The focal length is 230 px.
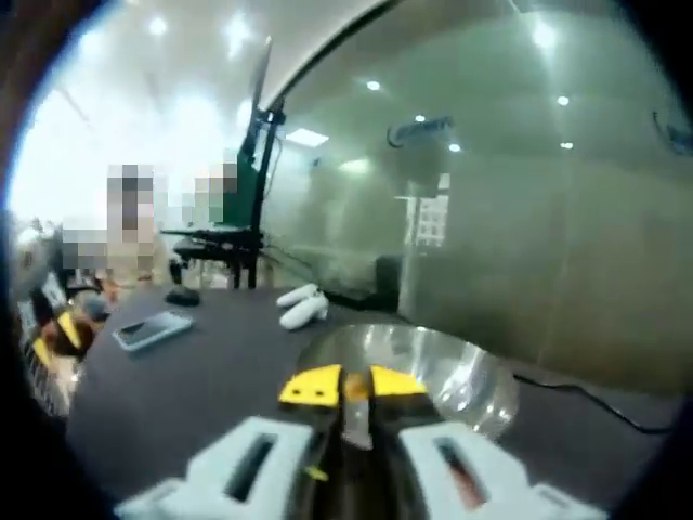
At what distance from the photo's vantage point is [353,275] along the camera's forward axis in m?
0.82

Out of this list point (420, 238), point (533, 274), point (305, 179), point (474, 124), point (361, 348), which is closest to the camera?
point (361, 348)

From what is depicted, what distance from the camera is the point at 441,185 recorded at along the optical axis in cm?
52.6

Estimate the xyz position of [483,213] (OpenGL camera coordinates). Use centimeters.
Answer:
(28.0, 10.8, -44.1)

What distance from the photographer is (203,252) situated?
4.637 feet

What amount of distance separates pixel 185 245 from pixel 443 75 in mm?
1888

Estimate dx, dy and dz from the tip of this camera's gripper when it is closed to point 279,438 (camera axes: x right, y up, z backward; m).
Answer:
(-0.033, 0.005, 0.079)

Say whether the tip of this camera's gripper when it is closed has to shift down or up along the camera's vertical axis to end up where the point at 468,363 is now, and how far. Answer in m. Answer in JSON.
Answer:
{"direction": "down", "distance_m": 0.058}

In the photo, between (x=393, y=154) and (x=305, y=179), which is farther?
(x=305, y=179)

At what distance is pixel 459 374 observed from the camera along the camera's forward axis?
21.3cm

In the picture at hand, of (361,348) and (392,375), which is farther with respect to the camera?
(361,348)

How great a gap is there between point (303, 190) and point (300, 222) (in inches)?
6.86

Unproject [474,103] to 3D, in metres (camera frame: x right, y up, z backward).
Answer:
(0.296, 0.400, -0.412)

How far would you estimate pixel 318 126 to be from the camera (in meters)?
1.03

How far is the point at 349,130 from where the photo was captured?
2.704 feet

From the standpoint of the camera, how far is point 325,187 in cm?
96.5

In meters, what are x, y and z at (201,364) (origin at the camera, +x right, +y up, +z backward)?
(-0.219, -0.144, -0.245)

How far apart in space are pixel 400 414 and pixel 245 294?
0.62 m

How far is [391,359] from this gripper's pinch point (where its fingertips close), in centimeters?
13.7

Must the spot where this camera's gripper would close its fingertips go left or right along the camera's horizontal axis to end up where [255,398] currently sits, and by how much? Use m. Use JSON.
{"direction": "left", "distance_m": 0.132}

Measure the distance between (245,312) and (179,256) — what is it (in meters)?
1.39

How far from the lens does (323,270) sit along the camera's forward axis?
3.234 feet

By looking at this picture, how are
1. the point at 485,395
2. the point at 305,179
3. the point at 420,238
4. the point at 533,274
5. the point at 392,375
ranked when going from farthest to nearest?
1. the point at 305,179
2. the point at 420,238
3. the point at 533,274
4. the point at 485,395
5. the point at 392,375

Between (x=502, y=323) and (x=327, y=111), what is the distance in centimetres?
115.6

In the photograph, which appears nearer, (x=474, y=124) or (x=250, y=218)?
(x=474, y=124)

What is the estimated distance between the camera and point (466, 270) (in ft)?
1.59

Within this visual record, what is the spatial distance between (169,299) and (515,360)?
78.0cm
